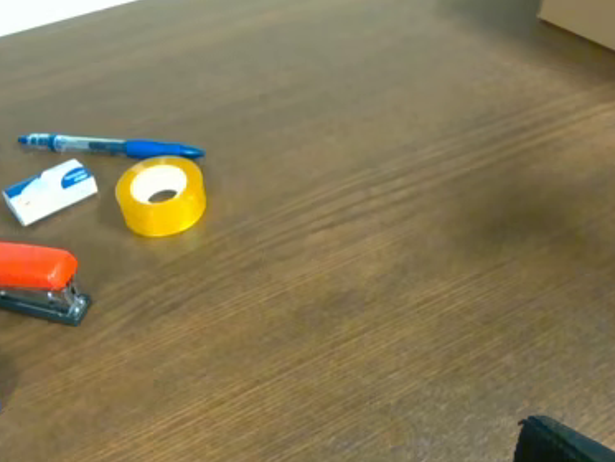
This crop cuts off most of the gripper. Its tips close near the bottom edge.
the tape roll @ (159, 197) depth along approach from the fingertips: 24.0 centimeters
the tape roll @ (159, 197) left/right from fingers: left 6.1 centimeters
